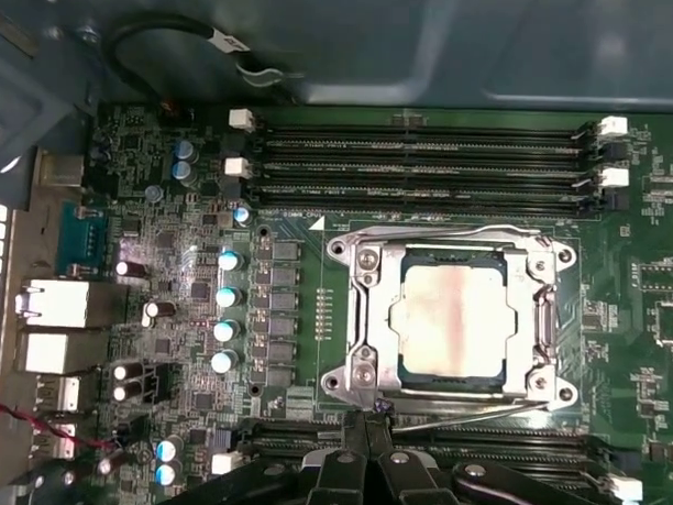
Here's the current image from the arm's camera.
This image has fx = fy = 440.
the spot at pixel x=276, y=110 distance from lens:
19 cm
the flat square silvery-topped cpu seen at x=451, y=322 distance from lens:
17 cm
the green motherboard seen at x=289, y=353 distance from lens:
18 cm
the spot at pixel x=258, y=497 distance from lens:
9 cm
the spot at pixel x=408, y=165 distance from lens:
19 cm
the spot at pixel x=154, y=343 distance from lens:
19 cm
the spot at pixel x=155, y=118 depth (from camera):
20 cm
